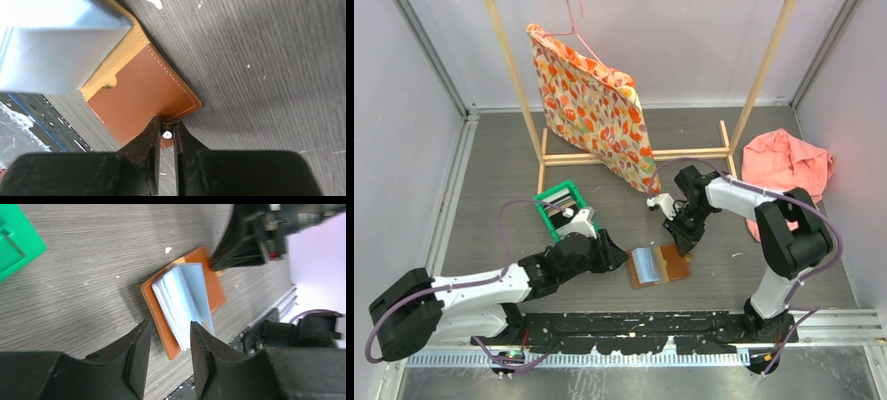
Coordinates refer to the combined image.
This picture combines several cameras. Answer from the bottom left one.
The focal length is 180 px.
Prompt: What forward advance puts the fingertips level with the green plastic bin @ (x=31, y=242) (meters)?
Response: 0.022 m

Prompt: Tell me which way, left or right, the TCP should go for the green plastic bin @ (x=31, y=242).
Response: left

